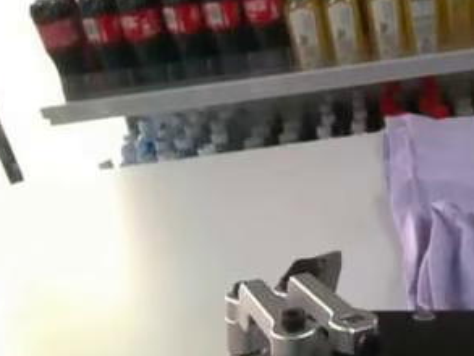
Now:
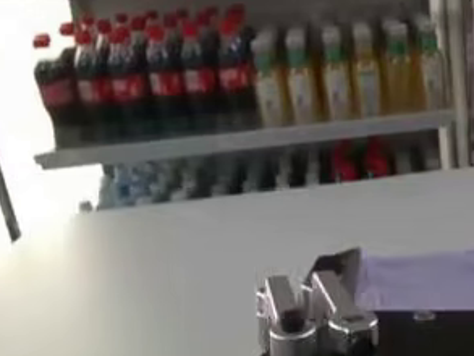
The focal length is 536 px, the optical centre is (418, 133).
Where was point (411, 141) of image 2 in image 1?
[471, 81]
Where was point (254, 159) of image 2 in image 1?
[292, 106]
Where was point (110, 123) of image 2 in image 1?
[124, 69]
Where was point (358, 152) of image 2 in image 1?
[411, 96]
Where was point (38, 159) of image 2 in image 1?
[44, 113]
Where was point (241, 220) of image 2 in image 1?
[272, 186]
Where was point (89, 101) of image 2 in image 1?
[96, 42]
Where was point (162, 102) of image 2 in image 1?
[180, 42]
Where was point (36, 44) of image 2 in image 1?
out of view
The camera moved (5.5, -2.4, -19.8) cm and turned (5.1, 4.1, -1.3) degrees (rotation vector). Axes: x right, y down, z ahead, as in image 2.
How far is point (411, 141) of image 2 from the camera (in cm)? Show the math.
Match in image 1: (471, 81)
Lens distortion: small
Without the rotation = (471, 81) rotated by (-5.1, -4.1, 1.3) degrees = (433, 130)
Parallax in x = 433 - 411 = 22 px
Pixels from centre = 433 - 418 = 15 px
Depth = (focal length × move right - pixels from centre × move ahead) / parallax = (536 × 5.5 - 15 × (-19.8)) / 22 = (2948 - (-297)) / 22 = 3245 / 22 = 147.5 cm
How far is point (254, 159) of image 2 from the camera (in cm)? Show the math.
Match in image 1: (292, 106)
Lens distortion: small
Without the rotation = (292, 106) rotated by (-5.1, -4.1, 1.3) degrees = (251, 150)
Parallax in y = 150 - 159 = -9 px, too small to triangulate
Depth by eye ≈ 141.6 cm
